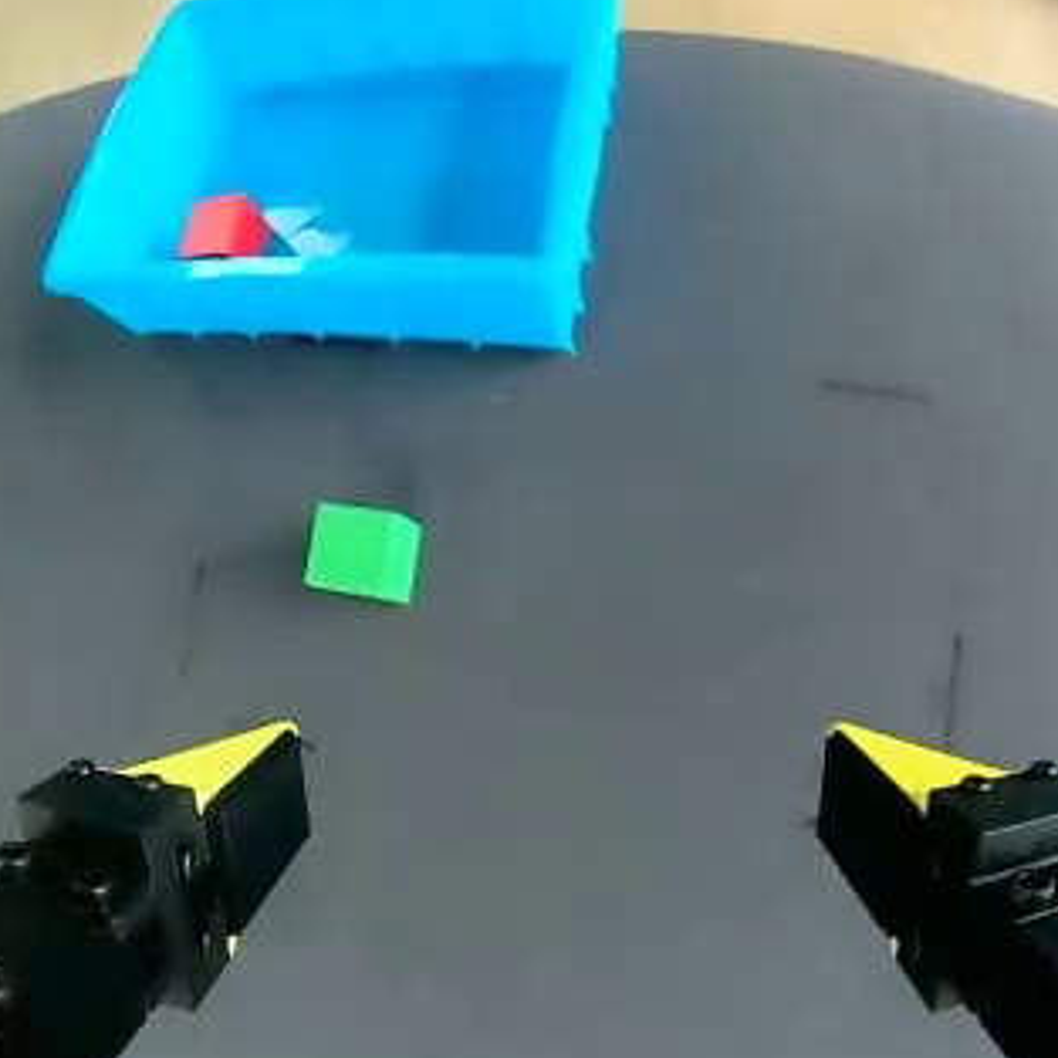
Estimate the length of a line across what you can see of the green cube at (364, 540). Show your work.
Real span: about 3.0 cm
Edge pixels: (356, 595), (370, 508)
Span in the image = sqrt((370 - 356)^2 + (595 - 508)^2) = 88 px
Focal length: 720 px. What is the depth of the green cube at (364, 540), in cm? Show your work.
Distance = focal length * real span / span in the image = 720 * 3.0 / 88 = 24.5 cm
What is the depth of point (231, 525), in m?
0.273
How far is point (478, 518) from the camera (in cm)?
26.3
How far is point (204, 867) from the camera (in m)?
0.065
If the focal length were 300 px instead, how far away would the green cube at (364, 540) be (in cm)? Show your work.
Distance = focal length * real span / span in the image = 300 * 3.0 / 88 = 10.2 cm
